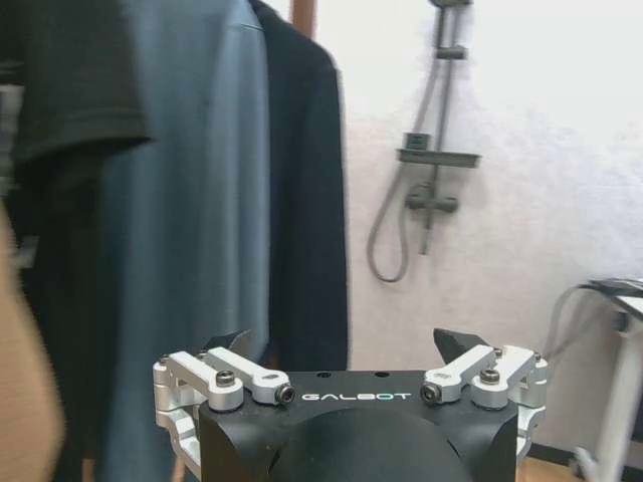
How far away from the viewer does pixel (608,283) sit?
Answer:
Around 116 centimeters.
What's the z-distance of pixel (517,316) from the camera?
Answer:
It's about 148 centimeters away.
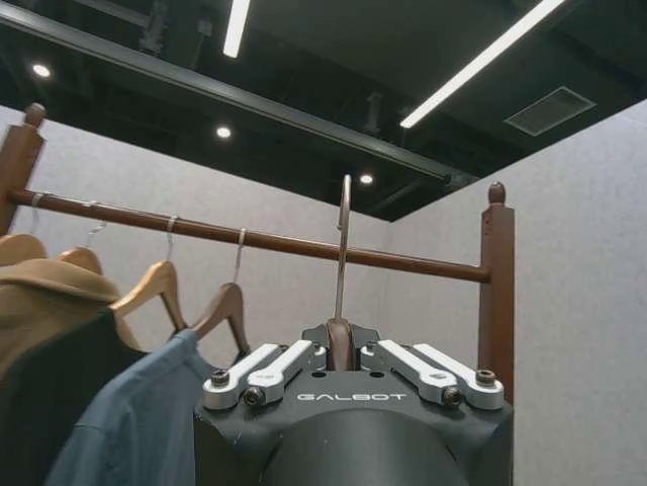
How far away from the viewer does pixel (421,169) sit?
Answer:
Around 442 centimeters.
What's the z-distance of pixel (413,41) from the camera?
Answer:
It's about 308 centimeters away.
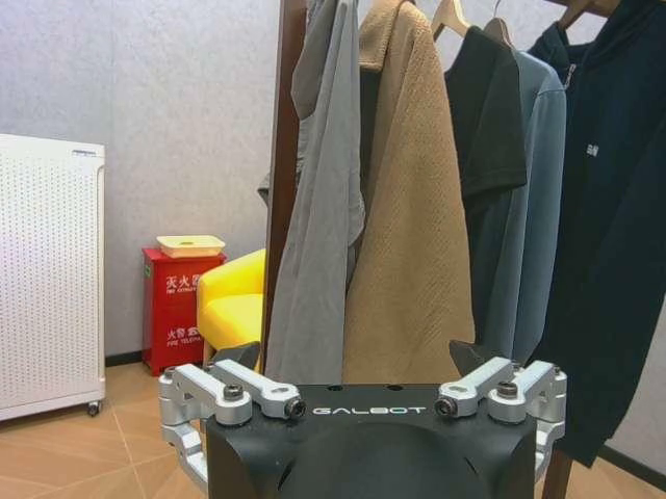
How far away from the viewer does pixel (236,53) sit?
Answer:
Around 207 centimeters.
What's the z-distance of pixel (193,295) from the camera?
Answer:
It's about 197 centimeters away.
